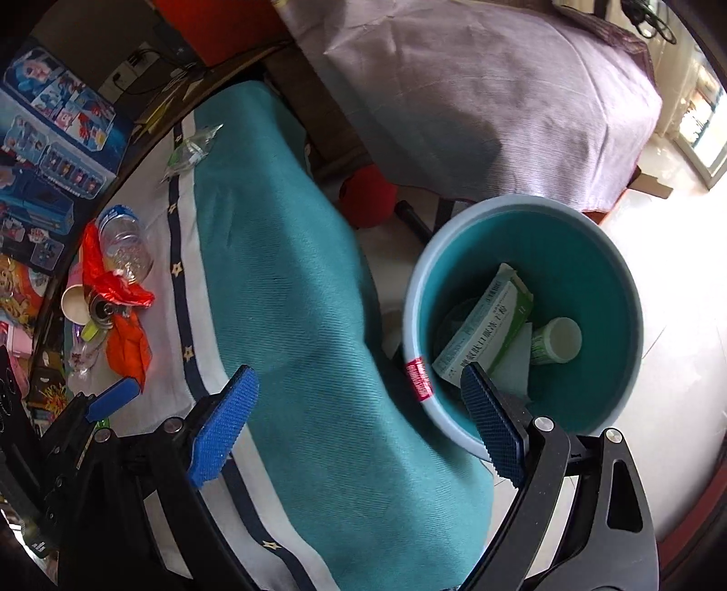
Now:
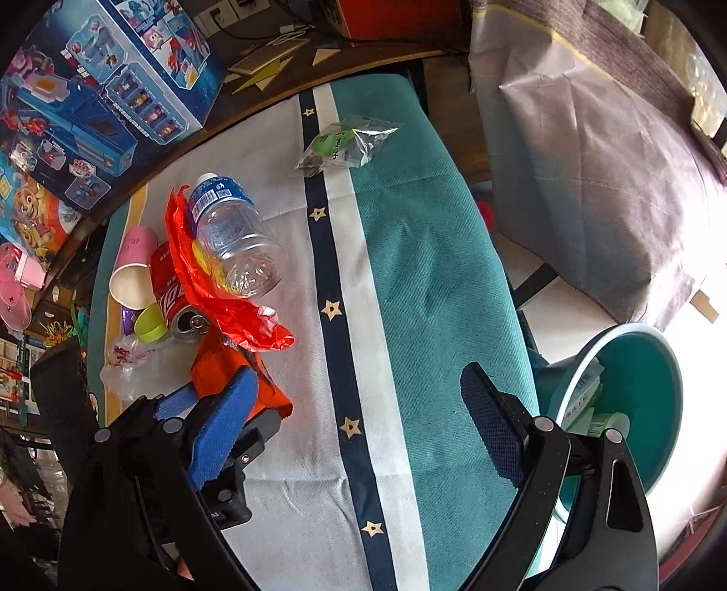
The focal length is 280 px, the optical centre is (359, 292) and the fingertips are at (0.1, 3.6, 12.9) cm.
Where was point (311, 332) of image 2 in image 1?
[167, 291]
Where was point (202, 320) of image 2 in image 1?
[111, 306]
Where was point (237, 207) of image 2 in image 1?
[119, 221]
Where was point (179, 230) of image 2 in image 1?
[90, 249]
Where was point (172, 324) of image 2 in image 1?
[93, 315]
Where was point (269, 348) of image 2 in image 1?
[132, 302]
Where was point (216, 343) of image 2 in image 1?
[114, 318]
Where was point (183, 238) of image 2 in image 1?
[91, 252]
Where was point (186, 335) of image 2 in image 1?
[106, 322]
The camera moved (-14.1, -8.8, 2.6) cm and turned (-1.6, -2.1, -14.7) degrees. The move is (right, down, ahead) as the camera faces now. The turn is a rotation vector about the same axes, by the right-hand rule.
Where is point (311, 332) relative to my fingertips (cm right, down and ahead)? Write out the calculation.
Match in image 1: (167, 291)
Lens distortion: too large to triangulate
Depth ≈ 21.5 cm
Right of the camera = (x - centre x) × depth / focal length = (311 - 359) × 21.5 / 280 = -3.7 cm
Down from the camera = (y - centre y) × depth / focal length = (332 - 292) × 21.5 / 280 = 3.1 cm
Offset = (right, down, depth) - fingertips = (-3.7, 3.1, 21.5) - (0.1, 3.6, 12.9) = (-3.8, -0.5, 8.6) cm
Between the fingers? no
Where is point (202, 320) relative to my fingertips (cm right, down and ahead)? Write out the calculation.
Match in image 1: (111, 306)
Lens distortion: too large to triangulate
Depth ≈ 21.7 cm
Right of the camera ≈ -13.8 cm
Down from the camera ≈ 2.4 cm
Offset = (right, down, depth) - fingertips = (-13.8, 2.4, 21.7) - (0.1, 3.6, 12.9) = (-13.9, -1.2, 8.8) cm
Between the fingers? no
